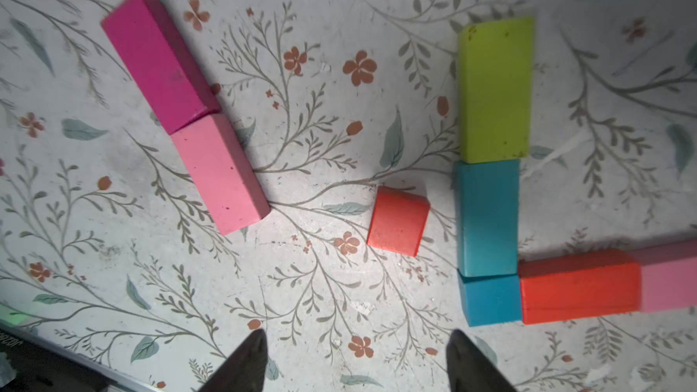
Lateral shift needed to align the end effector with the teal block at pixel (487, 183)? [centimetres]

My estimate is 6.4cm to the right.

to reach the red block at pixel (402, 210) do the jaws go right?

Yes

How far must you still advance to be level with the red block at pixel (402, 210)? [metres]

0.061m along the approach axis.

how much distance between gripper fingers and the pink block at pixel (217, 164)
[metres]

0.114m in a straight line.

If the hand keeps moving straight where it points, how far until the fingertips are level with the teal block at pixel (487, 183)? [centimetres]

6.0cm more.

